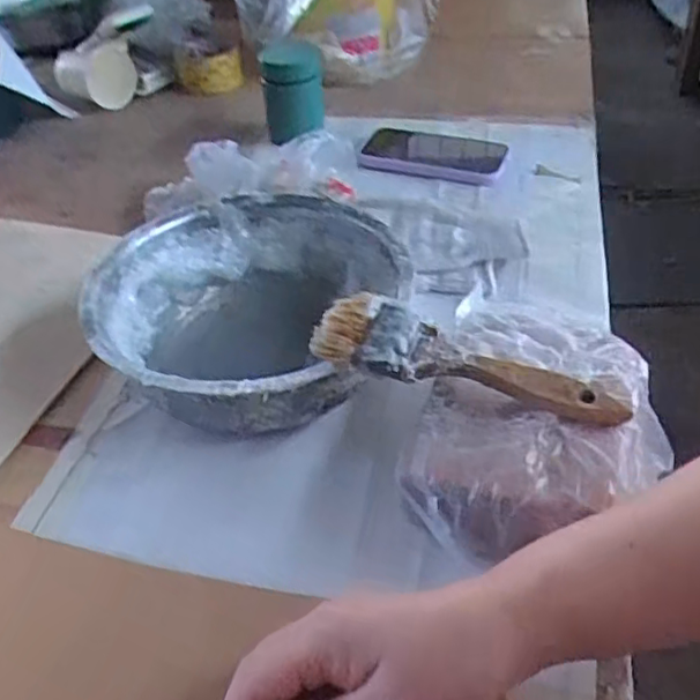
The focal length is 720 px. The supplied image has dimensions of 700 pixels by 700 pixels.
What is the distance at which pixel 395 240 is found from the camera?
1.717 ft

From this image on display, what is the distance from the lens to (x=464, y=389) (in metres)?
0.43

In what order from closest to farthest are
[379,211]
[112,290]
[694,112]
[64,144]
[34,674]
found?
[34,674], [112,290], [379,211], [64,144], [694,112]

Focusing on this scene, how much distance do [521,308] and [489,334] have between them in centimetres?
4.5

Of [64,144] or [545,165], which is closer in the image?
[545,165]

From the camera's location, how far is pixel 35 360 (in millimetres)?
547

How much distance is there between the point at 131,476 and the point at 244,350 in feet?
0.50

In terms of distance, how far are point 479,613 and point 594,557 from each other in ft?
0.18

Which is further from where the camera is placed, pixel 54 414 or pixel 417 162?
pixel 417 162

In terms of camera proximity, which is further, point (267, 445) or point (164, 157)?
point (164, 157)

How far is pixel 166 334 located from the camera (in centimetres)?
55.5

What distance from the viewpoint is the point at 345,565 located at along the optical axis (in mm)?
409

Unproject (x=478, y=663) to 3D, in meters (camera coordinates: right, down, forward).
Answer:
(0.049, 0.119, 0.275)

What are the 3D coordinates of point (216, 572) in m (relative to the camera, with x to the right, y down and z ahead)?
(-0.078, 0.130, 0.423)

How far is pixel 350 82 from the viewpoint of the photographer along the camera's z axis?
976mm

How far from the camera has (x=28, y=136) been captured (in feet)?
2.86

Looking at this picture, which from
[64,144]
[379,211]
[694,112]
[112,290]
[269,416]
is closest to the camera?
[269,416]

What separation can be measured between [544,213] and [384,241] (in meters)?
0.21

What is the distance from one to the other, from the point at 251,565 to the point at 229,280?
250mm

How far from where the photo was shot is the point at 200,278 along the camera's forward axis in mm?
580

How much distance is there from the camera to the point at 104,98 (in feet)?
3.04

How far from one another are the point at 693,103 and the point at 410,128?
1953 millimetres

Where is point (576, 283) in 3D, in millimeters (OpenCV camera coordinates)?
(189, -55, 601)
